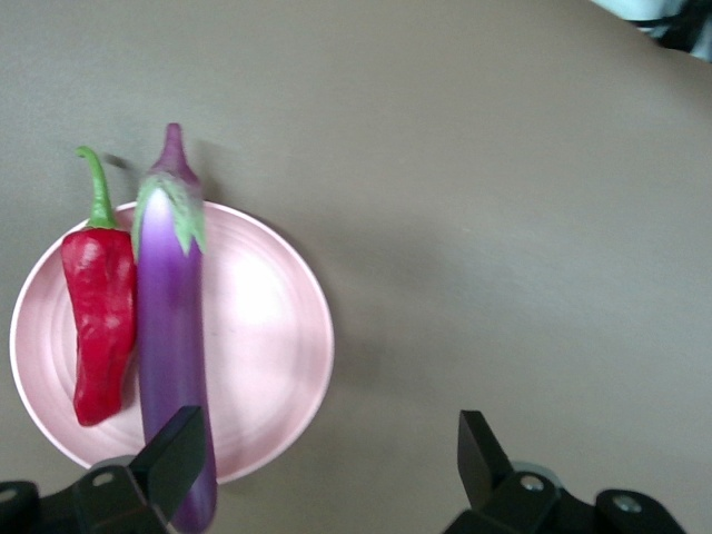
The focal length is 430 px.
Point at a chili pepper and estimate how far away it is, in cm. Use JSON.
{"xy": [97, 255], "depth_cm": 23.9}
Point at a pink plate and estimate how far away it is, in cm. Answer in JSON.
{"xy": [265, 310], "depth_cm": 30.3}
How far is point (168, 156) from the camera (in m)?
0.24
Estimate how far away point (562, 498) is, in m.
0.10
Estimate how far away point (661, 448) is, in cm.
39.8
